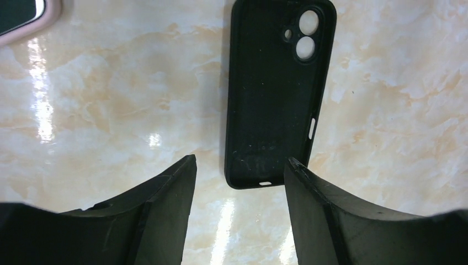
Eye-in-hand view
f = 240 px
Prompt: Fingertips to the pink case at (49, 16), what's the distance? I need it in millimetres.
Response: Approximately 132 millimetres.

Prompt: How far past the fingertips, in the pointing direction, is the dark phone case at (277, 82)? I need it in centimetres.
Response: Approximately 6.9 centimetres.

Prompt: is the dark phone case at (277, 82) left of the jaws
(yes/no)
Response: No.

